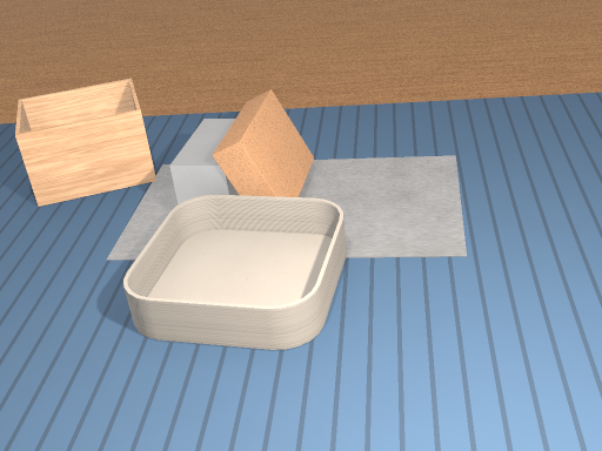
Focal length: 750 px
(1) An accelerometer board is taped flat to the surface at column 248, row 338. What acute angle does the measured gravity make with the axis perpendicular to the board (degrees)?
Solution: 90 degrees.
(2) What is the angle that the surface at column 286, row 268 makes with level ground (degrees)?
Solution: 0 degrees.
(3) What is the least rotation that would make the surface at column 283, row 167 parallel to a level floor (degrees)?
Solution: 64 degrees.
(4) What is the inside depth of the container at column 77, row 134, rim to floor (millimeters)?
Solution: 104 mm.
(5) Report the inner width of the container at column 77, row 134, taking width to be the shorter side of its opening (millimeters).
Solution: 126 mm.
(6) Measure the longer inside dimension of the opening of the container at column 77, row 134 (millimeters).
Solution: 155 mm.
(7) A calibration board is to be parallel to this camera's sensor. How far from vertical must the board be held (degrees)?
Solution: 32 degrees.
